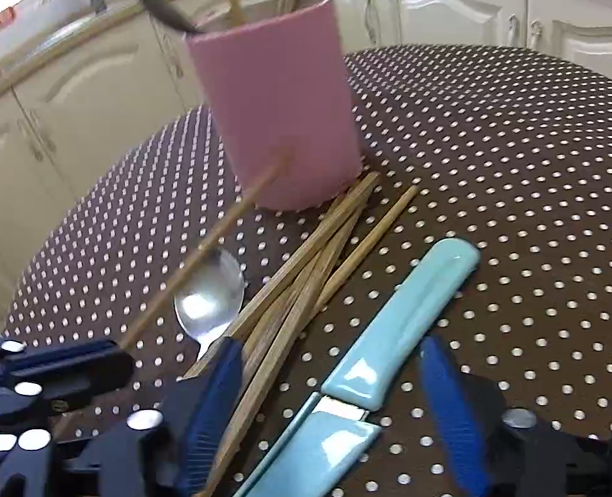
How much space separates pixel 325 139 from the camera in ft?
0.655

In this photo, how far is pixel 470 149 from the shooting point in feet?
0.767

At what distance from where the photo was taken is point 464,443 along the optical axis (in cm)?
7.8

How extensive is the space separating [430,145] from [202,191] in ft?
0.517

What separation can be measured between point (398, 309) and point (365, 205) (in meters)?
0.079

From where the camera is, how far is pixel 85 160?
946 millimetres

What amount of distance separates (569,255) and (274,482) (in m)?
0.166

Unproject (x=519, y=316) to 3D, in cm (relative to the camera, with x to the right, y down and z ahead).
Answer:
(9.1, 3.0, 15.0)

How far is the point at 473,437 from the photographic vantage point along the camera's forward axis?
7.4cm

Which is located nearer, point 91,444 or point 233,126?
point 91,444

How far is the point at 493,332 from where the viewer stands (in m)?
0.148

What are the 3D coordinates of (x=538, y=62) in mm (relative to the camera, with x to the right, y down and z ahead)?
(225, -183, 307)

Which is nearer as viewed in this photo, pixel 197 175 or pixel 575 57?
pixel 197 175

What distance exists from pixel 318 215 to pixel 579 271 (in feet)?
0.464

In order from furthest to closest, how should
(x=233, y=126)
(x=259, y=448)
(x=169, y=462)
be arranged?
(x=233, y=126)
(x=259, y=448)
(x=169, y=462)

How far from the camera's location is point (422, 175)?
0.227m

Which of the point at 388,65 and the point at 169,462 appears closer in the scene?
the point at 169,462

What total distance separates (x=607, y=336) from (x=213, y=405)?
15.5 centimetres

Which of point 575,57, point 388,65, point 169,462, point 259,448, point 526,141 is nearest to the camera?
point 169,462

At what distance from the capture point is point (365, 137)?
26.8 cm

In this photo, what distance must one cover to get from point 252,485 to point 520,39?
2.486ft

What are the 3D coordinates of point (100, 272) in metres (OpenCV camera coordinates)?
(-0.136, 0.016, 0.237)

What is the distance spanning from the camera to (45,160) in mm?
870
